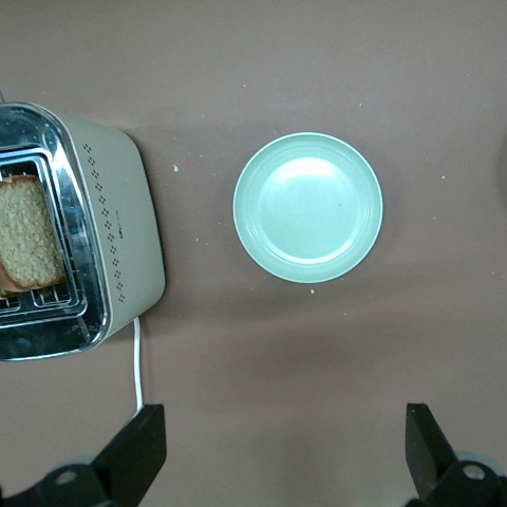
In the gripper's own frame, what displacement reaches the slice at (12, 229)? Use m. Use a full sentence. In the end effector's own frame, reaching the slice at (12, 229) takes a move of 0.263 m to the left, 0.070 m up and 0.209 m forward.
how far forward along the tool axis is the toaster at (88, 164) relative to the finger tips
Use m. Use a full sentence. Along where the gripper points, the separation between its tips and the toaster at (88, 164) is 0.256 m.
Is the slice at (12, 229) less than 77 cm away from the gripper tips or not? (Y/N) Y
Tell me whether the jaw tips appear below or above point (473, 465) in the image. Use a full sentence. In the image, the jaw tips are above point (473, 465).
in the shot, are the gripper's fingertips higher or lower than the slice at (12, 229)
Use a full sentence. In the shot, the gripper's fingertips appear lower than the slice at (12, 229).
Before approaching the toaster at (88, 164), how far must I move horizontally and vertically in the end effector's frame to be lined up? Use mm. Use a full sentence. The sideways and vertical offset from the gripper's axis to the toaster at (88, 164) is 216 mm to the left and 134 mm up.
